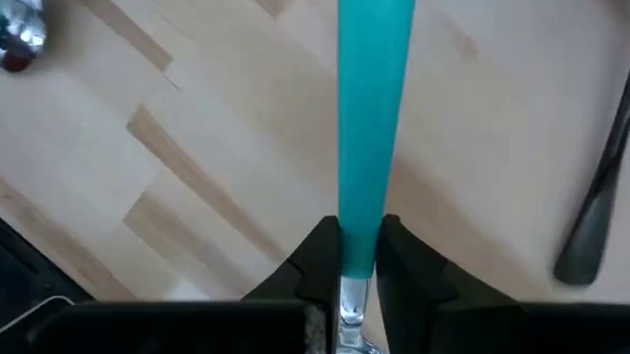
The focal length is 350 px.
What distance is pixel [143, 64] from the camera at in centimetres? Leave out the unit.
16.2
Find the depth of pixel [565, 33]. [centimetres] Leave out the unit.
12.9
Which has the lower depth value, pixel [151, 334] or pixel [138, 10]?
pixel [151, 334]
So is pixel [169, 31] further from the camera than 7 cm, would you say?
Yes.
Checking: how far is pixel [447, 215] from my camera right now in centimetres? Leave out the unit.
15.4
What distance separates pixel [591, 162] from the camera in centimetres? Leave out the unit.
13.9
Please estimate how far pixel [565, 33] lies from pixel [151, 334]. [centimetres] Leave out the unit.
16.0
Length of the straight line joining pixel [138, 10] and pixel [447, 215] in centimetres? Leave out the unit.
16.4
